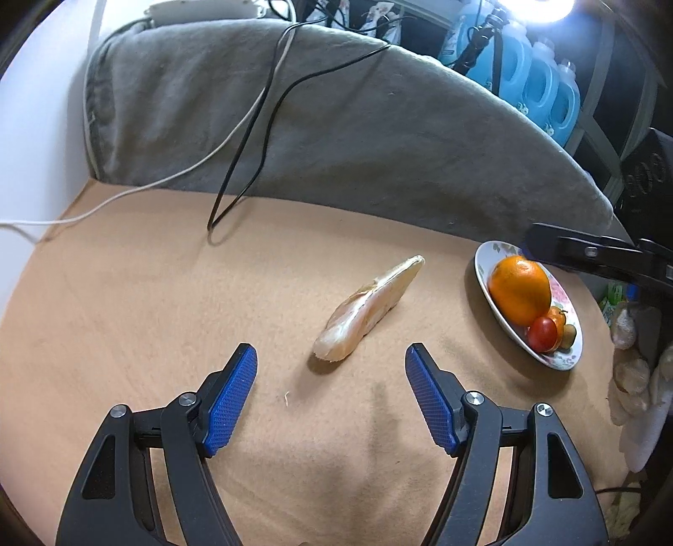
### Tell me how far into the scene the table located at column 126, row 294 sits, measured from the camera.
approximately 14.1 centimeters

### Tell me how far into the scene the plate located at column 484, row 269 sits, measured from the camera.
approximately 23.8 centimeters

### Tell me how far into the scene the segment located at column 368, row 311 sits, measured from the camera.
approximately 15.4 centimeters

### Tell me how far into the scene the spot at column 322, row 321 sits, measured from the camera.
approximately 17.3 centimeters

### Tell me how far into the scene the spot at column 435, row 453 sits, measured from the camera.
approximately 12.1 centimeters

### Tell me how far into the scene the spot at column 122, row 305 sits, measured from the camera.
approximately 13.4 centimeters

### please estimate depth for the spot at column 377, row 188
approximately 26.2 centimeters

